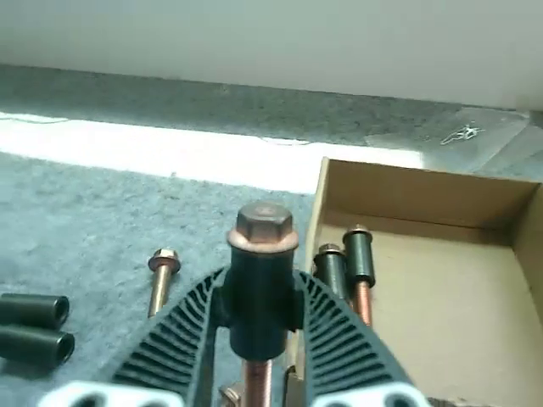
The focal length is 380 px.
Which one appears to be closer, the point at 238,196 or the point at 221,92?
the point at 238,196

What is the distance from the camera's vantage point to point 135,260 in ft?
0.855

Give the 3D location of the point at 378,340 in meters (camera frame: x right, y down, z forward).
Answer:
(0.023, 0.032, 0.091)

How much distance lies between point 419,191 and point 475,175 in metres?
0.037

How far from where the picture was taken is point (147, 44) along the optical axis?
0.447 meters

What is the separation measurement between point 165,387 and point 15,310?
0.613ft

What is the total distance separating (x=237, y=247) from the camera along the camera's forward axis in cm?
10.9

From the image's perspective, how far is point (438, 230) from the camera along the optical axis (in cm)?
28.8

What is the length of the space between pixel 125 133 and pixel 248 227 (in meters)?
0.315

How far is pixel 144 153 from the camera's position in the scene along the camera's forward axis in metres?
0.354

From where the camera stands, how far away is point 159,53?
45.2 cm

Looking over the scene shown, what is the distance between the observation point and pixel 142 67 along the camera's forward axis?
1.526ft

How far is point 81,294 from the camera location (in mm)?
239

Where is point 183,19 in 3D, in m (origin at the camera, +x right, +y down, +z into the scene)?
(-0.107, -0.204, 0.422)

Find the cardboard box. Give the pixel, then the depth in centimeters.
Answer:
(425,198), 27.9 centimeters

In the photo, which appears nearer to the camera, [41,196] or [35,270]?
[35,270]

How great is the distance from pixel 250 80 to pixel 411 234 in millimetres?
279

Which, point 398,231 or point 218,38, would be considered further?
point 218,38
